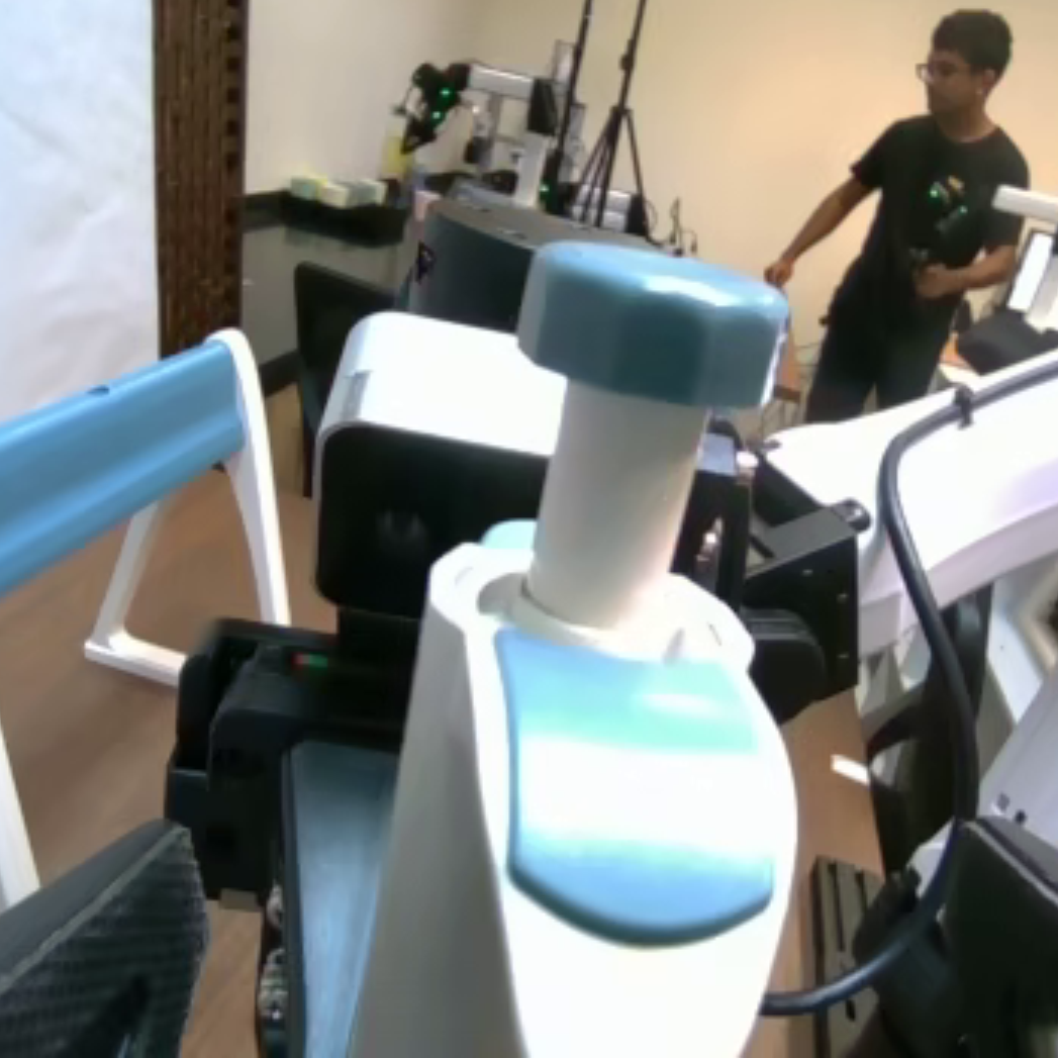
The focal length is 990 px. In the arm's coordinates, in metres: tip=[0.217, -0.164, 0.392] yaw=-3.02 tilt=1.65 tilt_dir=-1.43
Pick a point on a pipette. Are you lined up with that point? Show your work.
Pipette: at (601, 723)
Spot straight below the gripper: (553, 880)
Error right in the image: about -0.002 m
Error up in the image: about -0.014 m, after correcting for the viewing angle (in raw pixels, the point is above the landing spot)
Image right, in the arm's axes = (cos(yaw), sin(yaw)) = (cos(-3.02), sin(-3.02)) = (-0.993, -0.121)
Image up, in the arm's axes = (-sin(yaw), cos(yaw)) = (0.121, -0.993)
Move = error right * image right + error up * image up = -0.002 * (-0.993, -0.121) + (-0.014) * (0.121, -0.993) = (0.000, 0.014) m
New position = tip + move = (0.217, -0.164) + (0.000, 0.014) = (0.217, -0.150) m
Length of the move = sqrt(0.000^2 + 0.014^2) = 0.014 m
Lined up (within 0.02 m)? 0.014 < 0.02, so yes
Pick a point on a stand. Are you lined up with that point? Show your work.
Stand: at (25, 544)
Spot straight below the gripper: (553, 880)
Error right in the image: about -0.234 m
Error up in the image: about 0.326 m
Image right, in the arm's axes = (cos(yaw), sin(yaw)) = (cos(-3.02), sin(-3.02)) = (-0.993, -0.121)
Image up, in the arm's axes = (-sin(yaw), cos(yaw)) = (0.121, -0.993)
Move = error right * image right + error up * image up = -0.234 * (-0.993, -0.121) + 0.326 * (0.121, -0.993) = (0.272, -0.295) m
New position = tip + move = (0.217, -0.164) + (0.272, -0.295) = (0.489, -0.459) m
Length of the move = sqrt(0.272^2 + (-0.295)^2) = 0.401 m
Lined up (within 0.02 m)? 0.401 >= 0.02, so no
